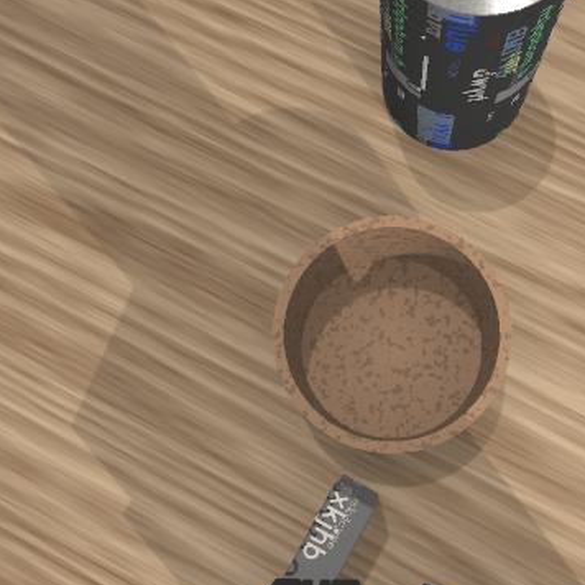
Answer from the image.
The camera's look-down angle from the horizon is 77 deg.
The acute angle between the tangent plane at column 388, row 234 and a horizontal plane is 89 deg.
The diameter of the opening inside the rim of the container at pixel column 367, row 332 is 8.1 centimeters.
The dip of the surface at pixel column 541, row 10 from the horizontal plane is 90 deg.
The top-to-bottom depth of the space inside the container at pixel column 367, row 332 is 5.4 centimeters.
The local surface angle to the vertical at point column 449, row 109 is 0 deg.
